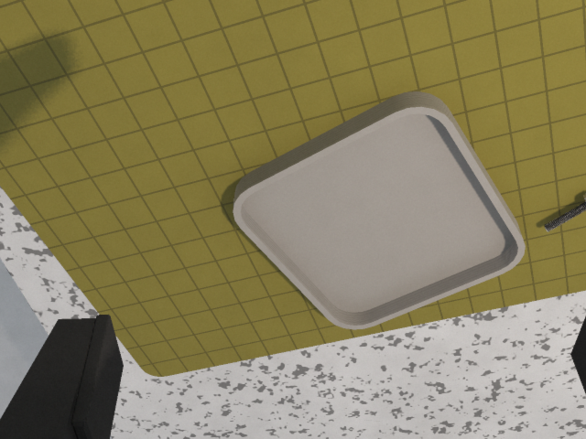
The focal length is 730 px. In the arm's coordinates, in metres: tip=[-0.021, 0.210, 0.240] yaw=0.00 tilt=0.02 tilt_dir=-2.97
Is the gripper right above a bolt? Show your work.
Bolt: pixel (574, 212)
Spot straight below the gripper: above the picture
Offset right in the picture ≈ 0.146 m
Offset up in the picture ≈ -0.176 m
Picture right, in the arm's axes = (cos(yaw), sin(yaw)) = (cos(0.00), sin(0.00)) = (1.000, 0.000)
Picture up, in the arm's axes = (-sin(yaw), cos(yaw)) = (0.000, 1.000)
Move = offset right · picture right + offset up · picture up = 0.146 · (1.000, 0.000) + (-0.176) · (0.000, 1.000) = (0.146, -0.176) m
New position = tip + move = (-0.021, 0.210) + (0.146, -0.176) = (0.125, 0.034) m
Length of the move = √(0.146² + (-0.176)²) = 0.229 m
Lined up (within 0.02 m)? 0.229 ≥ 0.02, so no
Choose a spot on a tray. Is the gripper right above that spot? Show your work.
Tray: pixel (381, 213)
Spot straight below the gripper: above the picture
Offset right in the picture ≈ 0.038 m
Offset up in the picture ≈ -0.180 m
Picture right, in the arm's axes = (cos(yaw), sin(yaw)) = (cos(0.00), sin(0.00)) = (1.000, 0.000)
Picture up, in the arm's axes = (-sin(yaw), cos(yaw)) = (0.000, 1.000)
Move = offset right · picture right + offset up · picture up = 0.038 · (1.000, 0.000) + (-0.180) · (0.000, 1.000) = (0.038, -0.180) m
New position = tip + move = (-0.021, 0.210) + (0.038, -0.180) = (0.017, 0.030) m
Length of the move = √(0.038² + (-0.180)²) = 0.184 m
Lined up (within 0.02 m)? 0.184 ≥ 0.02, so no
